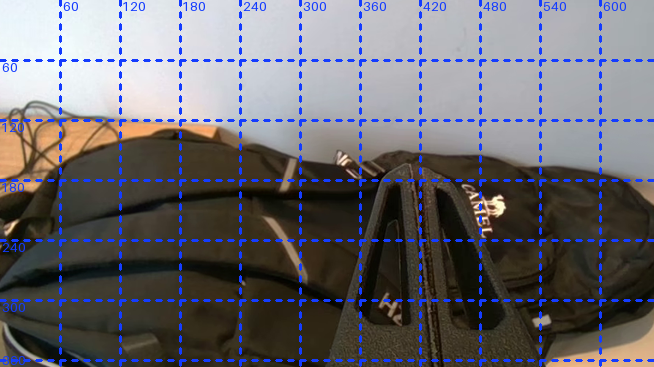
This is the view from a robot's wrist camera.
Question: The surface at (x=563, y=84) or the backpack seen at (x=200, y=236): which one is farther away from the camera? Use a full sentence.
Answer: For the surface at (x=563, y=84) versus the backpack seen at (x=200, y=236), the deeper object is the surface at (x=563, y=84).

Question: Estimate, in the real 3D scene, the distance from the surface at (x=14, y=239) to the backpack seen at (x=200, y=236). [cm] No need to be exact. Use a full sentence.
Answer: A straight line from the surface at (x=14, y=239) to the backpack seen at (x=200, y=236) would be 24cm long.

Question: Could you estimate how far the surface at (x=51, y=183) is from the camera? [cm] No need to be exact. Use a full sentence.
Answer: By my estimate, the surface at (x=51, y=183) is 57cm from the camera.

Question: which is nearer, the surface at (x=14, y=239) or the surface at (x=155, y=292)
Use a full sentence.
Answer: Of the surface at (x=14, y=239) and the surface at (x=155, y=292), nearest the camera position is the surface at (x=155, y=292).

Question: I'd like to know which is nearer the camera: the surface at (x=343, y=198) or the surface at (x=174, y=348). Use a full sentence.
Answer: Between the surface at (x=343, y=198) and the surface at (x=174, y=348), the one more in the foreground is the surface at (x=174, y=348).

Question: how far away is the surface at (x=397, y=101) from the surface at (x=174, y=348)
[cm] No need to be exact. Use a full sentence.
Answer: Taking depth into account, the surface at (x=174, y=348) and the surface at (x=397, y=101) are 46cm apart.

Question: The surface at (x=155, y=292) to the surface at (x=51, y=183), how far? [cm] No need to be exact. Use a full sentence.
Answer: The Euclidean distance from the surface at (x=155, y=292) to the surface at (x=51, y=183) measures 22cm.

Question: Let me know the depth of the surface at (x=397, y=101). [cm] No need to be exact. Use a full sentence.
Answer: The distance between the lens and the surface at (x=397, y=101) is 71cm.

